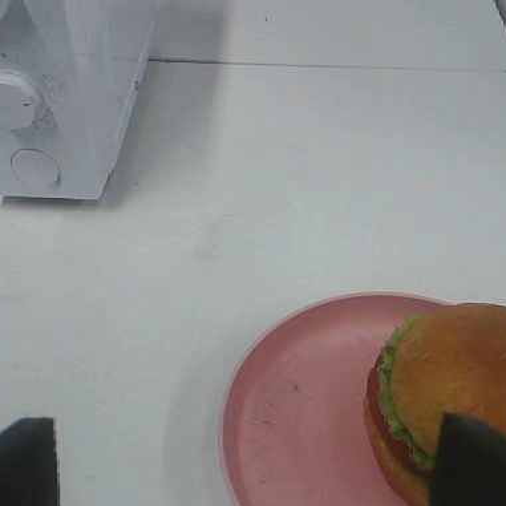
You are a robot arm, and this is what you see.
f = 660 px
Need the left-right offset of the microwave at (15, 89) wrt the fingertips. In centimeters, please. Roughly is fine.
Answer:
Just about 14 centimeters to the left.
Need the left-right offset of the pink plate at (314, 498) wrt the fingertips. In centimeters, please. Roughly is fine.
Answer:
Just about 4 centimeters to the right.
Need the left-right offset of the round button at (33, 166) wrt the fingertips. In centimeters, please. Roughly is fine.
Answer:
Just about 15 centimeters to the left.
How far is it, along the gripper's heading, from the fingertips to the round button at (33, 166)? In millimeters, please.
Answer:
About 407 millimeters.
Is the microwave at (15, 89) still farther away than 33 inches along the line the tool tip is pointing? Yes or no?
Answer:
no
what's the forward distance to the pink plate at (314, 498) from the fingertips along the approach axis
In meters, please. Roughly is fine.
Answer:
Around 0.21 meters to go.
